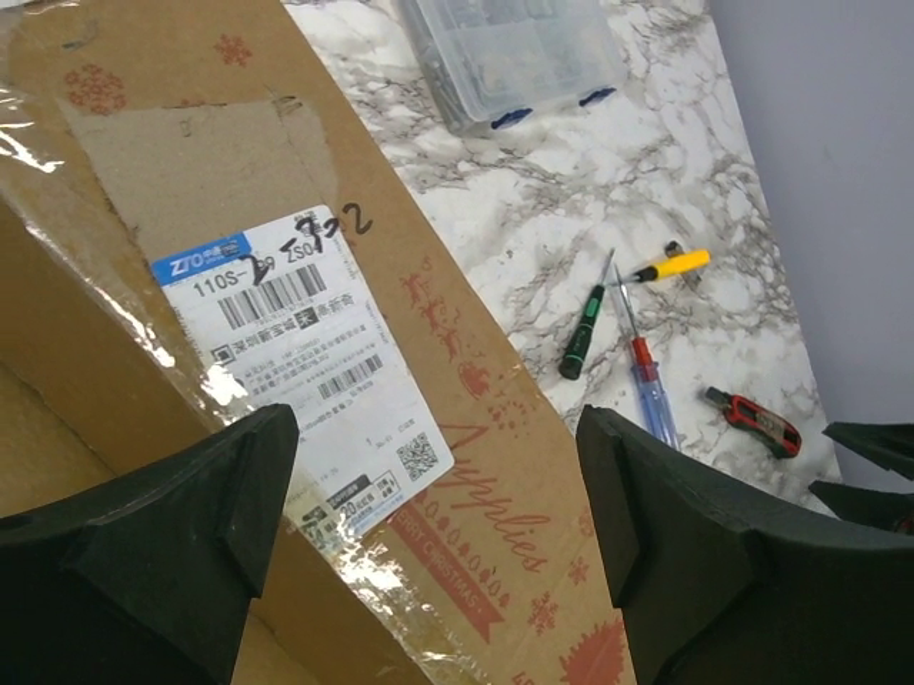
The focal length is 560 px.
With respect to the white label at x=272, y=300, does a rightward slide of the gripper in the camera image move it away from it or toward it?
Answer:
Away from it
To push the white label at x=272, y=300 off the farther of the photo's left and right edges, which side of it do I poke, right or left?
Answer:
Left
